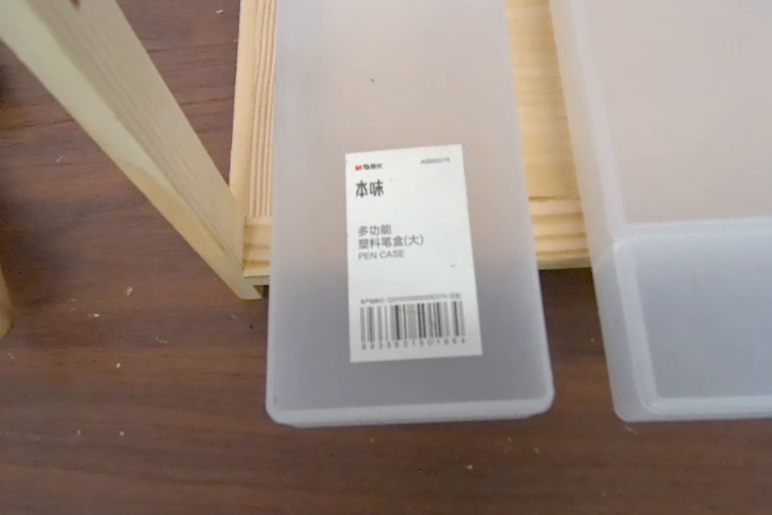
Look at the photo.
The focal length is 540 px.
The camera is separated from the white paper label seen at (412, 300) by 14 cm.
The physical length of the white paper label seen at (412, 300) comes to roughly 5 cm.
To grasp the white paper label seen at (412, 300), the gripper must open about 3 cm.
